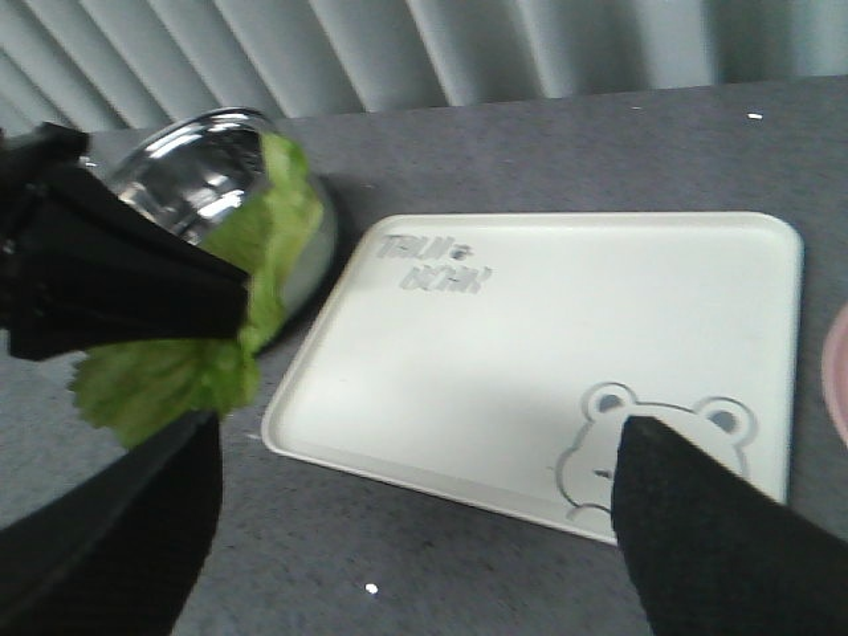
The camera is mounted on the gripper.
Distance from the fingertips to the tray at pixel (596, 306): 402 mm.
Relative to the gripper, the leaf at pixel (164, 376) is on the left.
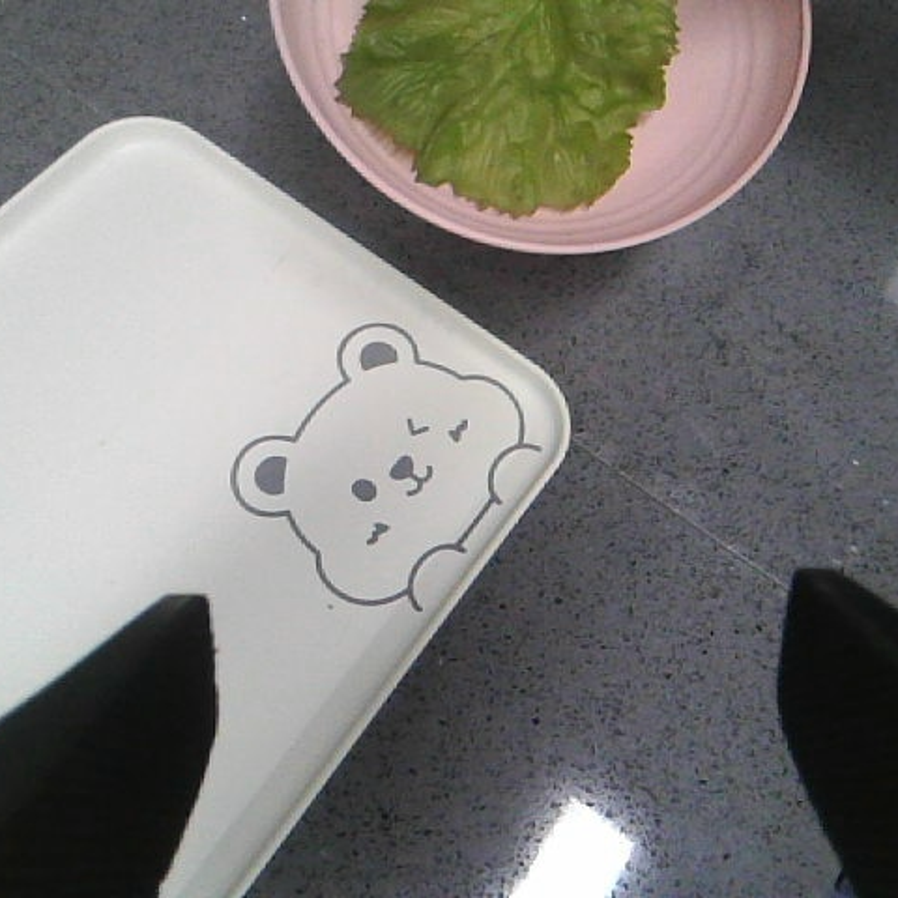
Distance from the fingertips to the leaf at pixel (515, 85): 324 mm.
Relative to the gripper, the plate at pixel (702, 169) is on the right.
